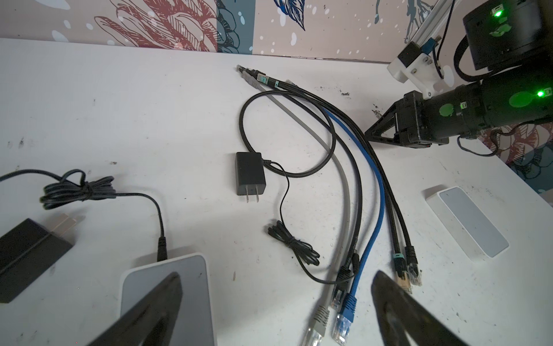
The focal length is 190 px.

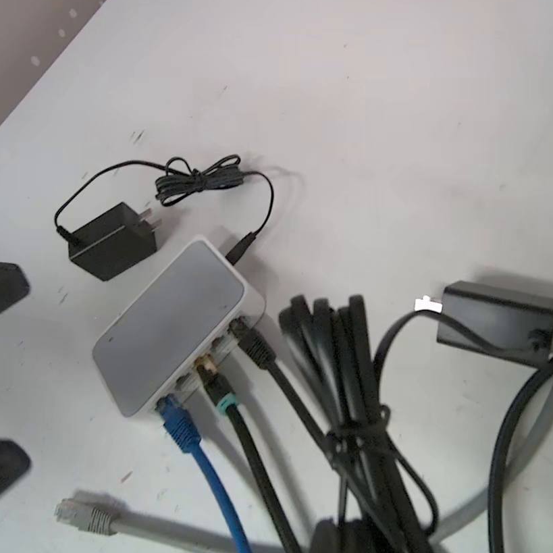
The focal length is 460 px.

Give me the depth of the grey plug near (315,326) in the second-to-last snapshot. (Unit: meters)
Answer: 0.188 meters
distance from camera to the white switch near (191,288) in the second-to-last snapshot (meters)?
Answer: 0.169 meters
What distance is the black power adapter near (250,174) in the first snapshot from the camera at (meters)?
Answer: 0.247 meters
